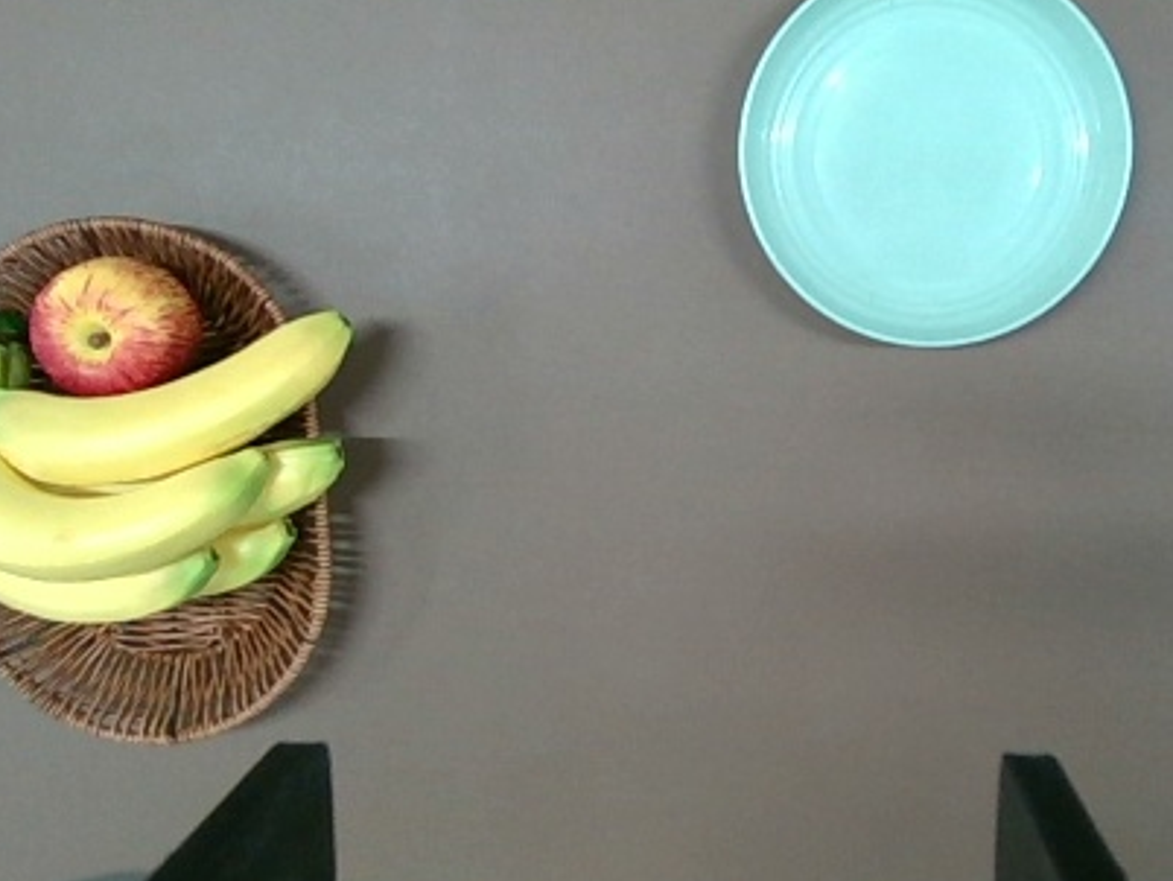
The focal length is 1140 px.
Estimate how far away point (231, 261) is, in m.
0.570
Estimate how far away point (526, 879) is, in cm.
63.8
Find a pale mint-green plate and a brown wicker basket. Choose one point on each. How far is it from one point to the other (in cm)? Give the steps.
Pale mint-green plate: at (938, 147), depth ≈ 59.2 cm
Brown wicker basket: at (164, 669), depth ≈ 61.5 cm
Difference in the image plane ≈ 50.4 cm
Depth difference = 61.5 - 59.2 = 2.3 cm
Straight-line distance = √(difference in the image plane² + depth difference²) = √(50.4² + 2.3²) = 50.5 cm
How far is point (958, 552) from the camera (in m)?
0.615
